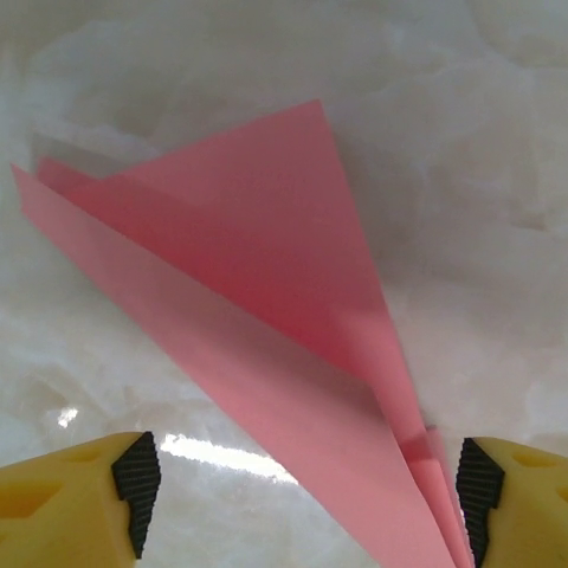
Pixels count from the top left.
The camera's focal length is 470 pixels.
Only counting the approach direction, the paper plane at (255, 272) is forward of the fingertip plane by 4.6 centimeters.
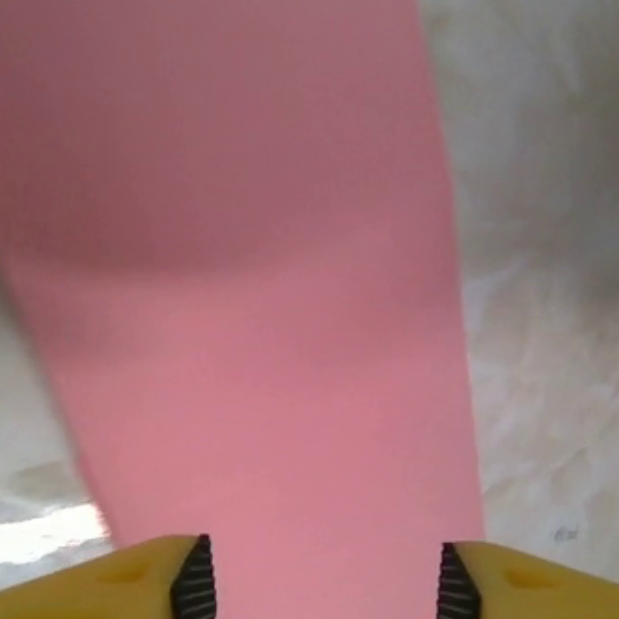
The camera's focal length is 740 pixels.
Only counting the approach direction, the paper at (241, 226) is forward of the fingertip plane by 6.3 centimeters.
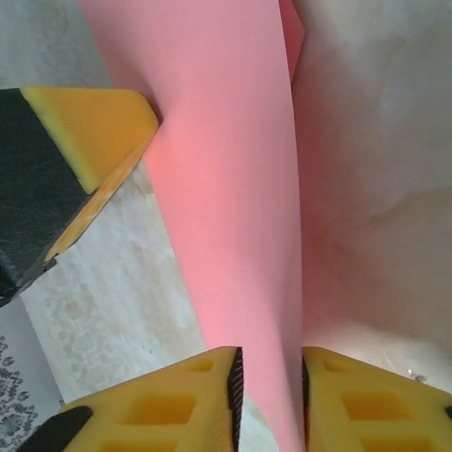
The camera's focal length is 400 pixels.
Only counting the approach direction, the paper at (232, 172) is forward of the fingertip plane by 4.4 centimeters.
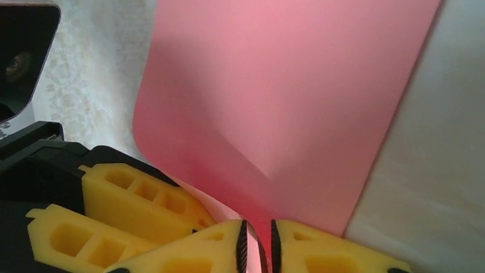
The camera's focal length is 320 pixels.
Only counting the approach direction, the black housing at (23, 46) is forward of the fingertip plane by 2.5 centimeters.
